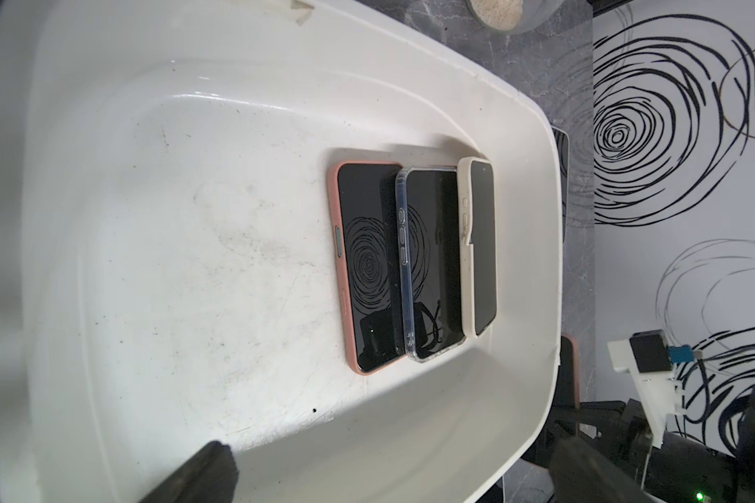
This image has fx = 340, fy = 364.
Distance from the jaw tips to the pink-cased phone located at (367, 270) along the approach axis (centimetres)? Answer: 16.1 centimetres
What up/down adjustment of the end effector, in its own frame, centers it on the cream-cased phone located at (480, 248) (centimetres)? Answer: down 4.3 centimetres
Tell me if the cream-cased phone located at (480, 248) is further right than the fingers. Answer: yes
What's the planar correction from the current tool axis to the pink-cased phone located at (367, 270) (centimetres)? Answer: left 1.8 centimetres / down 3.3 centimetres
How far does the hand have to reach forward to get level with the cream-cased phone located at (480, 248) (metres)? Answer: 0.219 metres
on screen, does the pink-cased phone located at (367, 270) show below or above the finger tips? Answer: above
